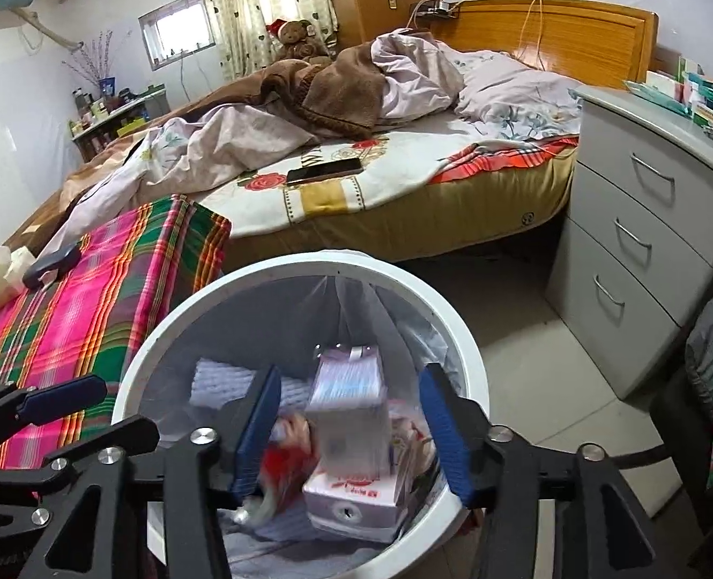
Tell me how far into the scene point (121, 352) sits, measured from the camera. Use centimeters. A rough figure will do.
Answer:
22
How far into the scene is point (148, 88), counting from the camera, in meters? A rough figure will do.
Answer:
1.86
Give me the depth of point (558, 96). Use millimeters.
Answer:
603
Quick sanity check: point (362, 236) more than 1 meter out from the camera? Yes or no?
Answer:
no
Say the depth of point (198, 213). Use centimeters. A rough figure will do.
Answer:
44
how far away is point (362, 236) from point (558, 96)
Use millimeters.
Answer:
624
